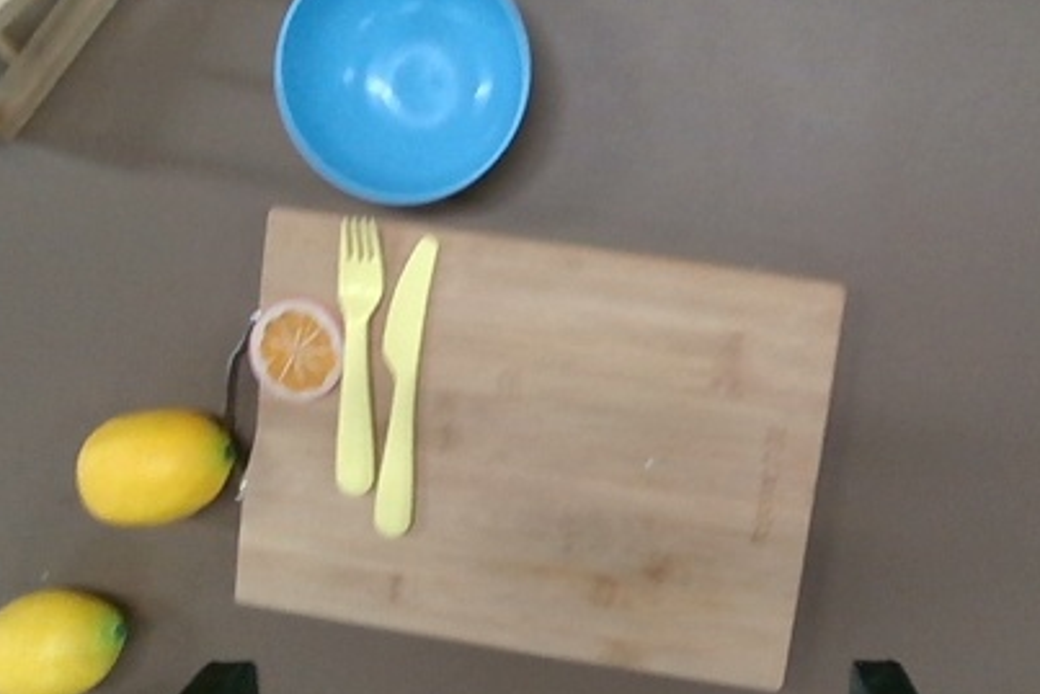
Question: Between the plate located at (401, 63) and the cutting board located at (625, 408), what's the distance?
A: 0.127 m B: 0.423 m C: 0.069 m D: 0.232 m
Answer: D

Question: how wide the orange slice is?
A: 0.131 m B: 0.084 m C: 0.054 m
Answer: C

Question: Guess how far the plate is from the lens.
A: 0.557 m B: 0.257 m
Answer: A

